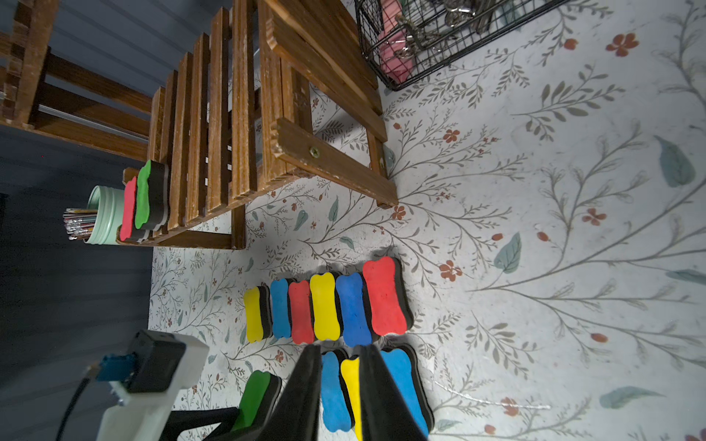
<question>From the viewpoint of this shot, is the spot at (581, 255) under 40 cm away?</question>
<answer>yes</answer>
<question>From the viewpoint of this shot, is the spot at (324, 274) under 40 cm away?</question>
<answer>yes</answer>
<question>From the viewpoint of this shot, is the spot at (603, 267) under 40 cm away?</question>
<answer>yes</answer>
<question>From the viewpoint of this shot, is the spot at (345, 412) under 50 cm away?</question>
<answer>yes</answer>
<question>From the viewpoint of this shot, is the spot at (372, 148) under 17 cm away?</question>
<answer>no</answer>
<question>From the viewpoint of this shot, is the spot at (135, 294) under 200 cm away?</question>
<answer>yes</answer>
